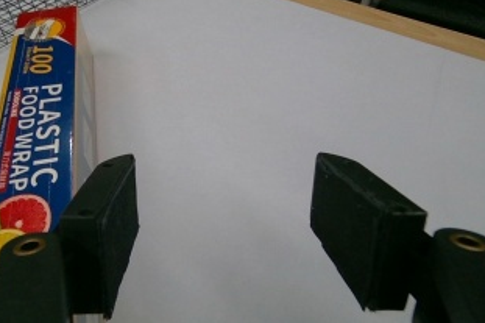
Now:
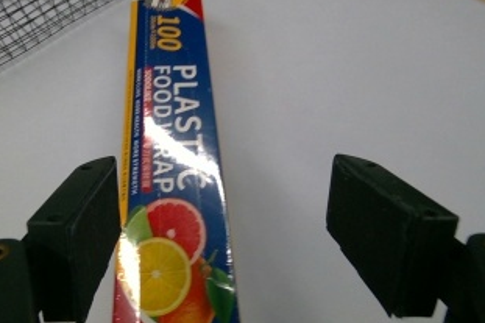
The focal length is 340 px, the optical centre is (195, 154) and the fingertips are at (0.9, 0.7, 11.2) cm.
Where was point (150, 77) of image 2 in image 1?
[19, 97]
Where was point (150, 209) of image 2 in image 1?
[2, 206]
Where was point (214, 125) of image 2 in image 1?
[72, 130]
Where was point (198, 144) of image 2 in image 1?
[55, 147]
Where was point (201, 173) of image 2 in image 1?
[54, 171]
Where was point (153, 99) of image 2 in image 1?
[19, 114]
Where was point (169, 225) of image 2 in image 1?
[17, 217]
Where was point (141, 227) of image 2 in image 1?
out of view
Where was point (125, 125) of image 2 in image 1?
out of view
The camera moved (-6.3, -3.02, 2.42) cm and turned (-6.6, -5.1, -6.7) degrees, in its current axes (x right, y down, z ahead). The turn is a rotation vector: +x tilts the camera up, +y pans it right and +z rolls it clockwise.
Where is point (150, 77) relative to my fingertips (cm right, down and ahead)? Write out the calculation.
In image 1: (19, 97)
Lens distortion: small
Corrected for the turn = (19, 97) rotated by (6.6, 5.1, 6.7) degrees = (61, 41)
Shift in x = 61 − 150 = -89 px
Pixels from centre = 61 − 195 = -134 px
Depth = (focal length × move right − pixels from centre × move ahead) / shift = (340 × (-6.3) − (-134) × 2.42) / (-89) = (-2142 − (-324.28)) / (-89) = -1817.72 / (-89) = 20.4 cm
Right of the camera = (x − centre x) × depth / focal length = (150 − 195) × 20.4 / 340 = -2.7 cm
Down from the camera = (y − centre y) × depth / focal length = (77 − 154) × 20.4 / 340 = -4.6 cm
From the fingertips = (right, down, depth) − fingertips = (-2.7, -4.6, 20.4) − (0.9, 0.7, 11.2) = (-3.6, -5.3, 9.2) cm
Would the fingertips close on that exact spot? no
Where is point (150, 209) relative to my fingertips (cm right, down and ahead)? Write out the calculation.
In image 1: (2, 206)
Lens distortion: small
Corrected for the turn = (2, 206) rotated by (6.6, 5.1, 6.7) degrees = (39, 145)
Shift in x = 39 − 150 = -111 px
Pixels from centre = 39 − 195 = -156 px
Depth = (focal length × move right − pixels from centre × move ahead) / shift = (340 × (-6.3) − (-156) × 2.42) / (-111) = (-2142 − (-377.52)) / (-111) = -1764.48 / (-111) = 15.9 cm
Right of the camera = (x − centre x) × depth / focal length = (150 − 195) × 15.9 / 340 = -2.1 cm
Down from the camera = (y − centre y) × depth / focal length = (209 − 154) × 15.9 / 340 = 2.6 cm
From the fingertips = (right, down, depth) − fingertips = (-2.1, 2.6, 15.9) − (0.9, 0.7, 11.2) = (-3.0, 1.9, 4.7) cm
Would the fingertips close on that exact spot? no
